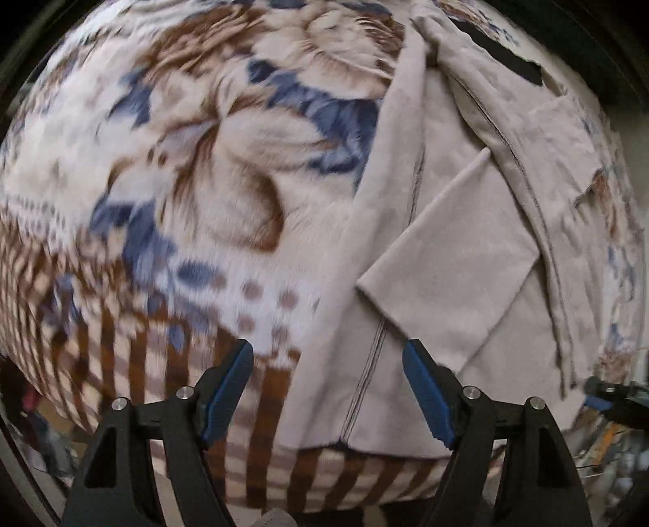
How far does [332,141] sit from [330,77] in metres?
0.05

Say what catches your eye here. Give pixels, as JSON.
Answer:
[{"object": "floral blanket", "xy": [195, 170]}, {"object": "beige garment", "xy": [467, 251]}]

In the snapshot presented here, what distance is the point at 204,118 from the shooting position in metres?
0.11

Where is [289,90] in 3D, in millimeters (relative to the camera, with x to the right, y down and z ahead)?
(-22, -111, 119)

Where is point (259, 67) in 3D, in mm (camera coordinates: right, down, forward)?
(-44, -137, 118)

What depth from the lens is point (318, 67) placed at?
119 mm

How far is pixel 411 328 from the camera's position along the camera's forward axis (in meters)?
0.12

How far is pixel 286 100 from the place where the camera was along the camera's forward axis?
118 millimetres

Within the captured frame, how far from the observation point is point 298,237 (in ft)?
0.39

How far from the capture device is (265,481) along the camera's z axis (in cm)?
11.0

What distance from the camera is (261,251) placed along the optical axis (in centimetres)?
11.7

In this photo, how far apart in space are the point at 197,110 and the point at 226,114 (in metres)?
0.02

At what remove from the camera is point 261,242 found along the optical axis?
0.12 meters
